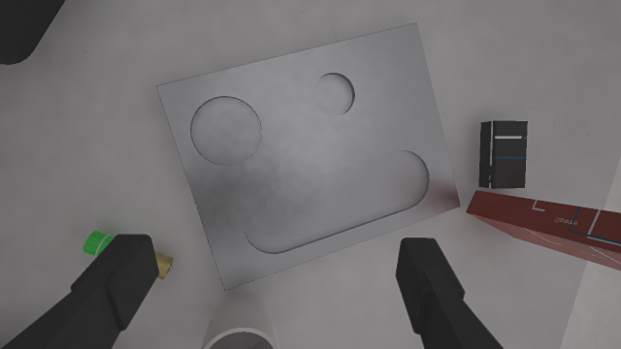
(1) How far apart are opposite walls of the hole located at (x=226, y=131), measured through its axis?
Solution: ~0.045m
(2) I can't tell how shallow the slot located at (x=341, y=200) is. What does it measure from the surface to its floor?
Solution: ~0.004m
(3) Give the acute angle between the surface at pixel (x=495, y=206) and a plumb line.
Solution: ~0 degrees
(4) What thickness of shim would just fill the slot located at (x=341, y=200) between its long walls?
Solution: ~0.043m
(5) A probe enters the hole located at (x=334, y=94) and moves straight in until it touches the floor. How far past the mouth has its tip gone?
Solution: ~0.005m
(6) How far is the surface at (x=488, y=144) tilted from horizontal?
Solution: ~90 degrees
